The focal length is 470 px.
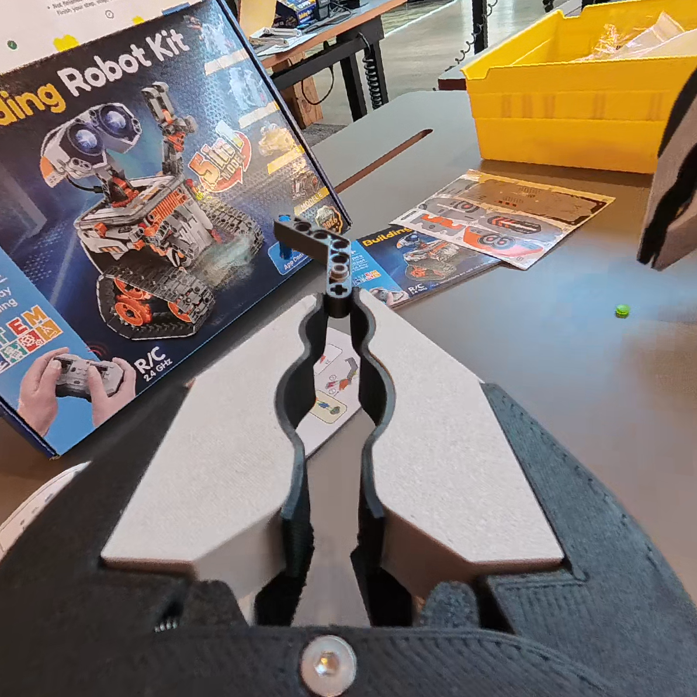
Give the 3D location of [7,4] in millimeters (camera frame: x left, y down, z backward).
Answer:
(267, -271, -359)

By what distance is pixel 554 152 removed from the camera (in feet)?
1.606

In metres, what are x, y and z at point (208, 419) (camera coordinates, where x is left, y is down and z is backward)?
(0.026, 0.013, -0.088)

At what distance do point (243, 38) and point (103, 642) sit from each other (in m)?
0.456

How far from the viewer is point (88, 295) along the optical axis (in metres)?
0.329

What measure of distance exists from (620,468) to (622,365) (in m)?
0.076

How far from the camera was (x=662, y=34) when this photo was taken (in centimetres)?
48.5

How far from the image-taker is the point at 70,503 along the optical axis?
72 mm

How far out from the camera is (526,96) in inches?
18.38

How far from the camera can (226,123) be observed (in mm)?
386

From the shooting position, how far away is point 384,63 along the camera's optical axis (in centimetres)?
403.9

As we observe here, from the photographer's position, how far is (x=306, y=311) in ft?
0.396

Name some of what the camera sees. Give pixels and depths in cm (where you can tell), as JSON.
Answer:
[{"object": "yellow bin", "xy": [571, 117], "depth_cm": 45.3}, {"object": "grey table", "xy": [573, 440]}, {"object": "blue robot-kit box", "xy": [55, 214], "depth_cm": 31.6}]
